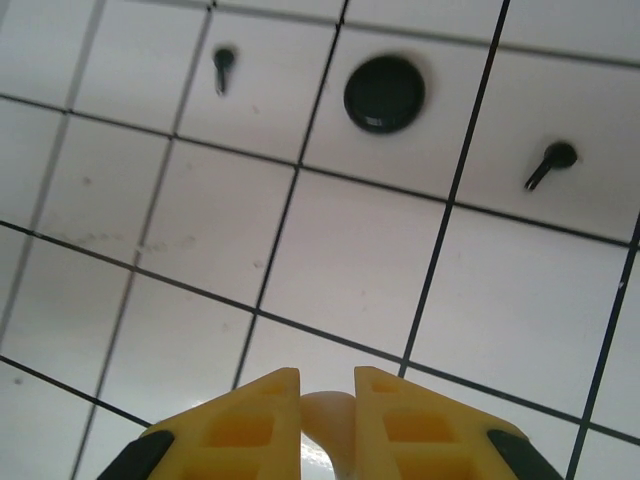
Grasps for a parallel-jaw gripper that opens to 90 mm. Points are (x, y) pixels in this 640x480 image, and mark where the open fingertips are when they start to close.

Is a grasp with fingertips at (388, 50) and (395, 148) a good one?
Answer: Yes

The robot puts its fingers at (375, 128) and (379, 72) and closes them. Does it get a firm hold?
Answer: No

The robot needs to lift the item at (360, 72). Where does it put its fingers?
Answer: [[330, 112], [441, 87]]

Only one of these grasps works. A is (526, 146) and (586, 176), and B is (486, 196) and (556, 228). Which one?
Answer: A

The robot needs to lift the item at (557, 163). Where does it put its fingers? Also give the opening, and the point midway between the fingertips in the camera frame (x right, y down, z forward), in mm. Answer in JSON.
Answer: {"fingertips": [[518, 152], [587, 184]], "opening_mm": 41, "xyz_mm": [133, -44, 225]}

